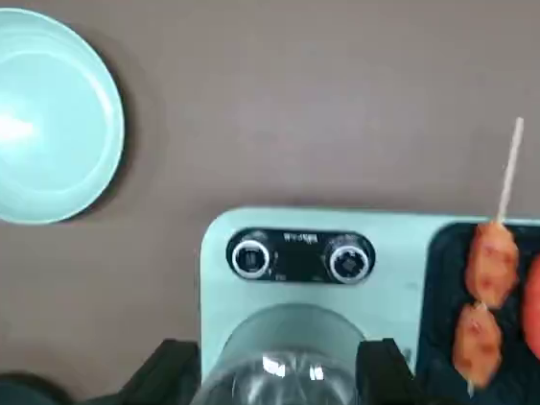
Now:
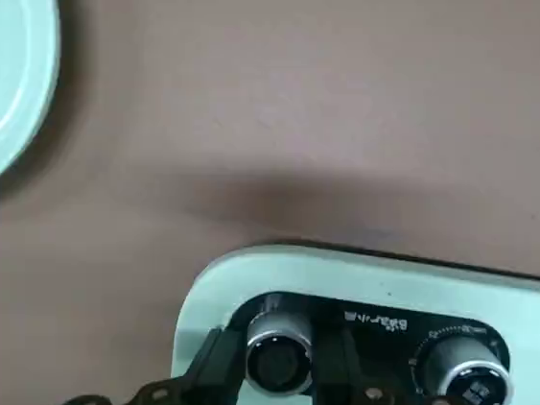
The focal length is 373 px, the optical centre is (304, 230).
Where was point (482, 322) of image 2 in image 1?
[356, 232]
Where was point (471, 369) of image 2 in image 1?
[344, 251]
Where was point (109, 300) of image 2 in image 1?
[166, 253]
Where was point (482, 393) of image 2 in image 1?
[352, 264]
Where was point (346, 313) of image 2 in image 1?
[285, 234]
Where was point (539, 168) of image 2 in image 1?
[397, 149]
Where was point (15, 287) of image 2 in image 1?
[115, 251]
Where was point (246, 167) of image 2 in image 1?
[232, 169]
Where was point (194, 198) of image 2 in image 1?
[206, 190]
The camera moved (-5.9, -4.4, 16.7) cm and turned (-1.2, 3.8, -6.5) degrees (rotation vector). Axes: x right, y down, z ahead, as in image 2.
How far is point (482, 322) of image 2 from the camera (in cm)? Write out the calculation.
In image 1: (356, 232)
Lens distortion: small
Corrected for the turn = (356, 232) rotated by (1.2, -3.8, 6.5) degrees = (331, 229)
Shift in x = 331 - 482 = -151 px
Pixels from centre = 331 - 304 = 27 px
Depth = (focal length * move right - pixels from centre * move ahead) / shift = (373 * (-5.9) - 27 * 16.7) / (-151) = (-2200.7 - 450.9) / (-151) = -2651.6 / (-151) = 17.6 cm
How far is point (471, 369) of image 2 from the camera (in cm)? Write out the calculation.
In image 1: (344, 251)
Lens distortion: small
Corrected for the turn = (344, 251) rotated by (1.2, -3.8, 6.5) degrees = (317, 246)
Shift in x = 317 - 471 = -154 px
Pixels from centre = 317 - 304 = 13 px
Depth = (focal length * move right - pixels from centre * move ahead) / shift = (373 * (-5.9) - 13 * 16.7) / (-154) = (-2200.7 - 217.1) / (-154) = -2417.8 / (-154) = 15.7 cm
